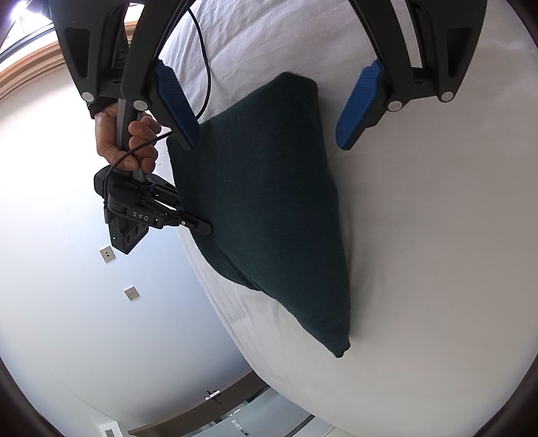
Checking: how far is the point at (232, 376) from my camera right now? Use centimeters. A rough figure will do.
159 cm
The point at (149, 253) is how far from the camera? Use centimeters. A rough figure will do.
123 cm
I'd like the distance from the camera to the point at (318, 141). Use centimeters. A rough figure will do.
15 cm
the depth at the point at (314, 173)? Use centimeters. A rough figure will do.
15 cm
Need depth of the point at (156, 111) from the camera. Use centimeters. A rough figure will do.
7 cm
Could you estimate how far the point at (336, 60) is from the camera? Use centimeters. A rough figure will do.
12 cm
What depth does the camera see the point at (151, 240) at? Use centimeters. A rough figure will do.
124 cm
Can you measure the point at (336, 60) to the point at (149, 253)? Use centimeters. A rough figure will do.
147 cm
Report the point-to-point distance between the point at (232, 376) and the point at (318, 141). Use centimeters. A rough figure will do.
237 cm
